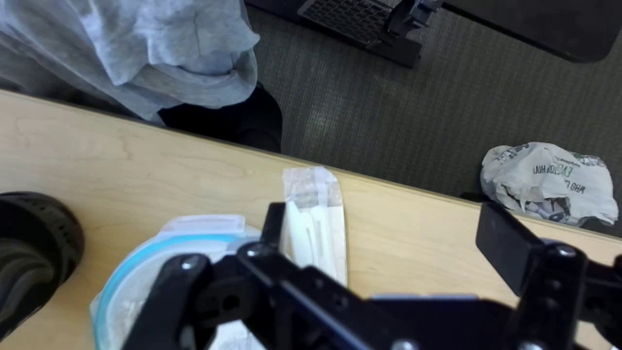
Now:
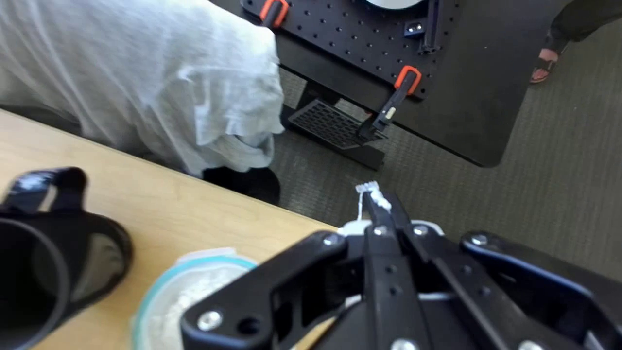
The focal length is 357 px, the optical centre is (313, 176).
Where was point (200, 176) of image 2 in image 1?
[157, 120]
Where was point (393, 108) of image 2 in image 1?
out of view
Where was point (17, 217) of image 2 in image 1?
out of view
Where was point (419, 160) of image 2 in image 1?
[464, 49]
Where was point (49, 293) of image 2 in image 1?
out of view
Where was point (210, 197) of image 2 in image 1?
[173, 151]
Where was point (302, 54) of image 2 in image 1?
out of view
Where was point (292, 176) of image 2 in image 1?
[310, 83]
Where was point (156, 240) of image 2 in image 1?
[113, 216]
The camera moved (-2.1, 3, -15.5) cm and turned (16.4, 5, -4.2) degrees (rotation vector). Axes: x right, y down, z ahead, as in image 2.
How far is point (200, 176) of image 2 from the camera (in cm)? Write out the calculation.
Match in image 1: (157, 120)
Lens distortion: small
Without the rotation = (157, 120) rotated by (-16.4, -5, 4.2) degrees = (121, 210)
Disparity in x = 121 - 200 = -79 px
Pixels from centre = 121 - 313 = -192 px
Depth = (focal length * move right - pixels from centre * move ahead) / disparity = (357 * (-2.1) - (-192) * (-15.5)) / (-79) = (-749.7 - 2976) / (-79) = -3725.7 / (-79) = 47.2 cm
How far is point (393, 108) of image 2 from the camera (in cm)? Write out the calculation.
Match in image 1: out of view, so can't triangulate
Depth ~ 49.4 cm
